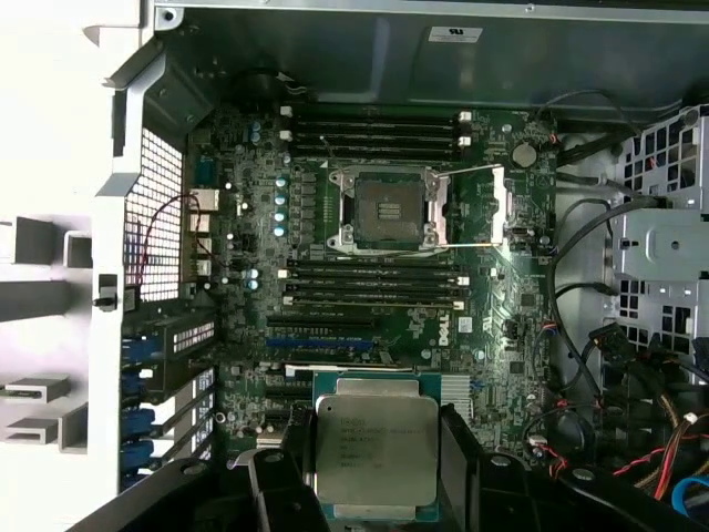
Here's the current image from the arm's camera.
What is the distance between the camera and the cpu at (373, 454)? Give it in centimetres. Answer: 15.1
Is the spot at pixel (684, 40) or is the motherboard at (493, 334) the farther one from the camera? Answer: motherboard at (493, 334)
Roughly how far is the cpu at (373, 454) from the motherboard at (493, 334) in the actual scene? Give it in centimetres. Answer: 25.3
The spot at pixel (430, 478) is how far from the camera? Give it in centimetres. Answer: 15.0
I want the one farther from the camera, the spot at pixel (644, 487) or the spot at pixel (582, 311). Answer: spot at pixel (582, 311)
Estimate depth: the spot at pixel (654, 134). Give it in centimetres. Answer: 34.5
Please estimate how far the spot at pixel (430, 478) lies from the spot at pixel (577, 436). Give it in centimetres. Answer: 28.1
